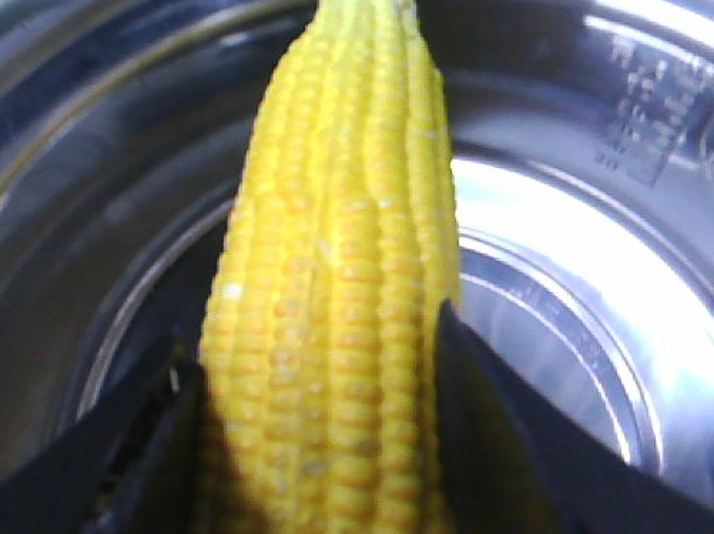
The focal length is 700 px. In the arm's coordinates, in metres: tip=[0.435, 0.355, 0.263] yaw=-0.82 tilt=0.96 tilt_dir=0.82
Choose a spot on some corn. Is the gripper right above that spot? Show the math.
Corn: at (338, 272)
Going straight down, the gripper lands at: (318, 385)
Error right in the picture ≈ 0.005 m
Error up in the picture ≈ 0.007 m
Picture right, in the arm's axes = (cos(yaw), sin(yaw)) = (cos(-0.82), sin(-0.82)) = (0.682, -0.731)
Picture up, in the arm's axes = (-sin(yaw), cos(yaw)) = (0.731, 0.682)
Move = error right * picture right + error up * picture up = 0.005 * (0.682, -0.731) + 0.007 * (0.731, 0.682) = (0.009, 0.001) m
New position = tip + move = (0.435, 0.355) + (0.009, 0.001) = (0.444, 0.356) m
Distance to move = sqrt(0.009^2 + 0.001^2) = 0.009 m
Lined up (within 0.02 m)? 0.009 < 0.02, so yes
